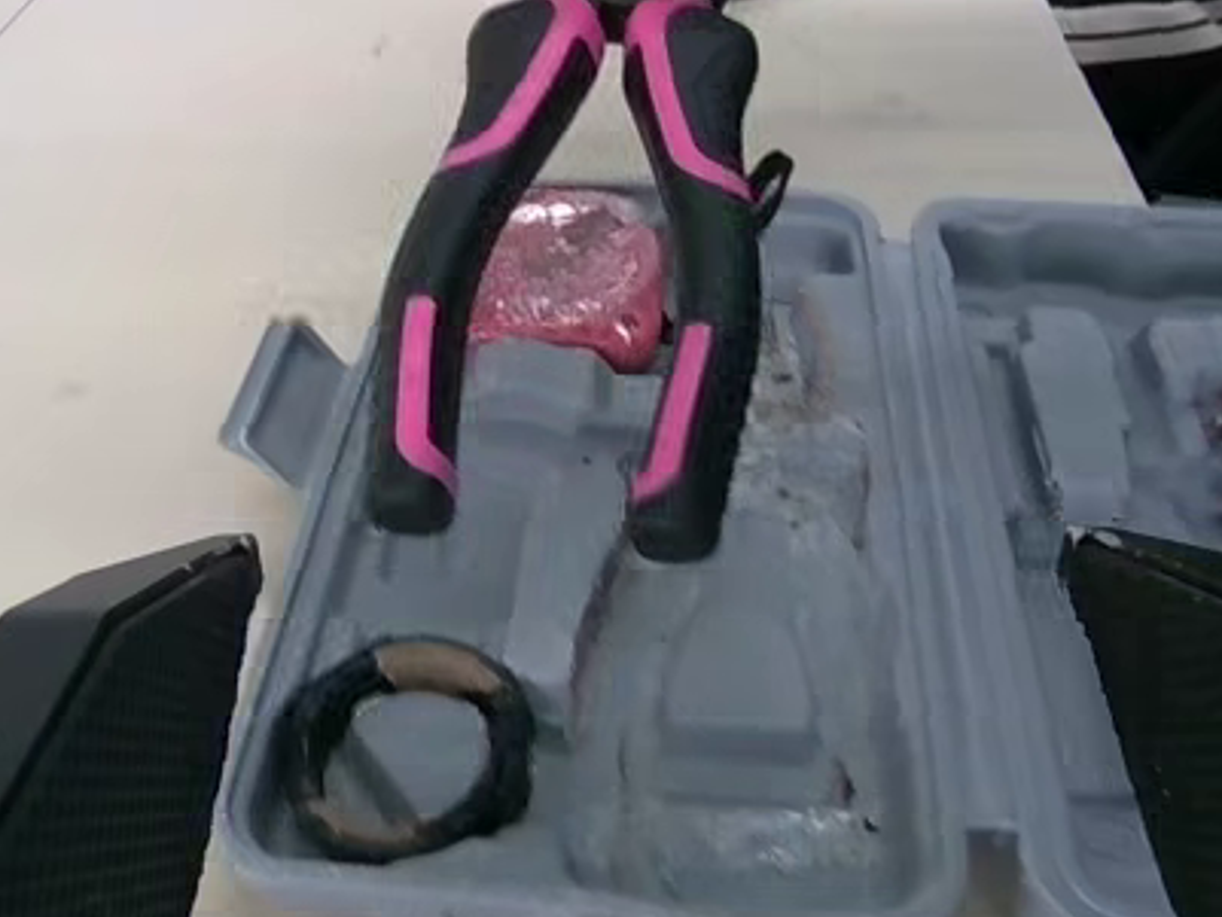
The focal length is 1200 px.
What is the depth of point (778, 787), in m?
0.21
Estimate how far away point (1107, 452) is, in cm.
25.0
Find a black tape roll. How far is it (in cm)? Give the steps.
Location: (397, 668)
Edges: (283, 776), (532, 717)
Apparent size = √((532 − 283)² + (776 − 717)²) = 256 px
True size ≈ 4.4 cm
Depth = focal length × true size ÷ apparent size = 1200 × 4.4 ÷ 256 = 20.6 cm
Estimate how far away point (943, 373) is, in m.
0.27
